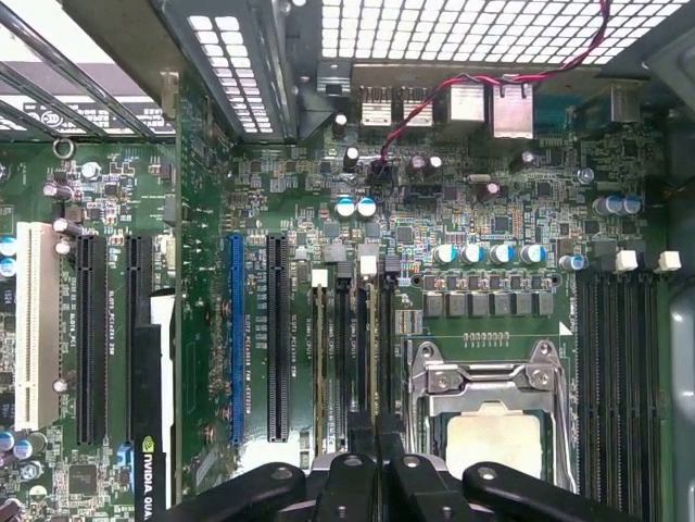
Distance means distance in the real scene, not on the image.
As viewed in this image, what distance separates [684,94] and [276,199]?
0.538 feet

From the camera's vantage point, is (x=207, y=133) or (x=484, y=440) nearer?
(x=207, y=133)

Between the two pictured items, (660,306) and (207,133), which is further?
(660,306)

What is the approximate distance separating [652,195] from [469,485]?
0.584 feet

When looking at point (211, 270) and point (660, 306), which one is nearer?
point (211, 270)

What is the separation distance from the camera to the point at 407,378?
7.62 inches

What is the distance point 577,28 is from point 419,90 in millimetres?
62

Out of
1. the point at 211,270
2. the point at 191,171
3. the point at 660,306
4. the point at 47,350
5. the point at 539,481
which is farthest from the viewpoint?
the point at 660,306

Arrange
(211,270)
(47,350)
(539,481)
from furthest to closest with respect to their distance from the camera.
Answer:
(47,350)
(211,270)
(539,481)

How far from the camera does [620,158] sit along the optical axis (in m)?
0.21

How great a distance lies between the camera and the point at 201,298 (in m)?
0.14

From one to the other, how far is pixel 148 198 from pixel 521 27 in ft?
0.54

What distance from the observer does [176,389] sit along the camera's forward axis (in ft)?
0.41

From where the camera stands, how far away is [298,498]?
0.10m

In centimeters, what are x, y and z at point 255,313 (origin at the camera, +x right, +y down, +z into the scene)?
(-4.1, 2.1, 19.4)

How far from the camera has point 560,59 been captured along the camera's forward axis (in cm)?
16.3

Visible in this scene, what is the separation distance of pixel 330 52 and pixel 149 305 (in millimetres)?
108

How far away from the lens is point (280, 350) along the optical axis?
0.630ft

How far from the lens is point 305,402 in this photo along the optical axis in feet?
0.64

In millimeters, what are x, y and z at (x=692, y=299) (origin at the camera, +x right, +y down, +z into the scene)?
(162, 15, 199)

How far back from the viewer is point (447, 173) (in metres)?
0.20

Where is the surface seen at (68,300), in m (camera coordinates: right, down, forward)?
(-0.123, 0.015, 0.190)

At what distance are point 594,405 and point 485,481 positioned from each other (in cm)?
12.3
